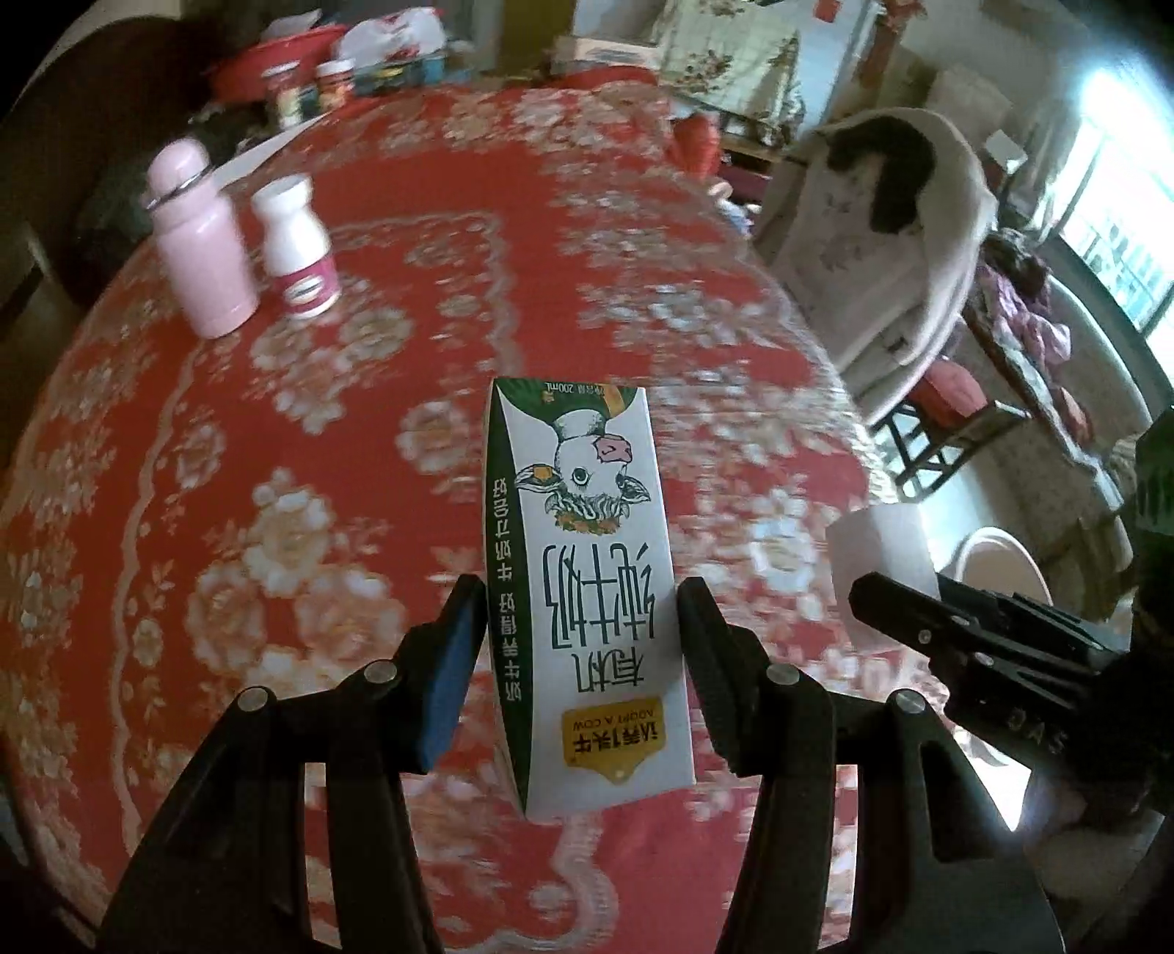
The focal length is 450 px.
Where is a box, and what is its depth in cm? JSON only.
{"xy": [588, 667], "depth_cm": 10.1}
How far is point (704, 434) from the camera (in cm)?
27.4
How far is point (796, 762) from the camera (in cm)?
5.4
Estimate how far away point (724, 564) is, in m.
0.230
